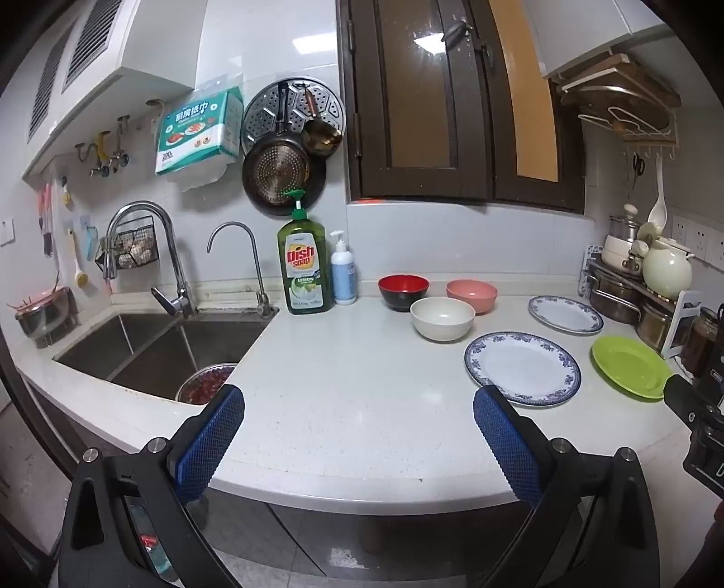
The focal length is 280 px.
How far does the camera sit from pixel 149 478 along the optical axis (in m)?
0.05

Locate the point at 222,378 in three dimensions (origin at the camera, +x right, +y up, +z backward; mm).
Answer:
(-342, -180, -624)

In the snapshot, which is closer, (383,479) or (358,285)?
(383,479)

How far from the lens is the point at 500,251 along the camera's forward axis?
656mm

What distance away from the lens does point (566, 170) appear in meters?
0.59

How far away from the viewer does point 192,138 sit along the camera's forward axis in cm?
49.0

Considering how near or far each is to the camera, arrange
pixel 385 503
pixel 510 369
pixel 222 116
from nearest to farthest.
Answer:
pixel 385 503 < pixel 510 369 < pixel 222 116

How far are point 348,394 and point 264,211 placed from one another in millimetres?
520

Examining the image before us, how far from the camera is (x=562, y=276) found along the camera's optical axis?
0.66m

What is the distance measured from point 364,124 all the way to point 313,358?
0.58 metres

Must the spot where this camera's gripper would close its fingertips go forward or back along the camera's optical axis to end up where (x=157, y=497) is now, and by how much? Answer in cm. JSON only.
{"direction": "back", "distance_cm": 8.8}

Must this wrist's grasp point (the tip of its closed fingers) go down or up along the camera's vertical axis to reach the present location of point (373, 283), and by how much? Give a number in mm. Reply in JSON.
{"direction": "up", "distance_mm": 94}

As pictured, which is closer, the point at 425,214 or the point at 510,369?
the point at 510,369

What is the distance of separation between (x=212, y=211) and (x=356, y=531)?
799mm

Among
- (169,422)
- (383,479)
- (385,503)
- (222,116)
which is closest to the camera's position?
(385,503)

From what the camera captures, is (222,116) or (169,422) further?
(222,116)

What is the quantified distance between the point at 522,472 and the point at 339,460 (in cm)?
26.0

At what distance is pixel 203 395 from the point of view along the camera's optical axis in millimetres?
577

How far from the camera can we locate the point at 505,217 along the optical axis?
2.029 ft

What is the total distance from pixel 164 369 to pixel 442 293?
30.77 inches

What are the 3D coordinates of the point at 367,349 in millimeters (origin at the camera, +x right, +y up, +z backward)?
(15, -76, -495)

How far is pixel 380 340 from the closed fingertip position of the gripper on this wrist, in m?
0.40

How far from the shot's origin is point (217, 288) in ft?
2.50

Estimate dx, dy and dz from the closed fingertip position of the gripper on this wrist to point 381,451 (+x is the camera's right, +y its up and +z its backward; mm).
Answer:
(27, -131, -158)

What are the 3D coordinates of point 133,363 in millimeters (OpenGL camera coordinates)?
(-545, -138, -500)

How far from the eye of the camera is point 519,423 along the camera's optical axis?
0.247 ft

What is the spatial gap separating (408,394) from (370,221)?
17.26 inches
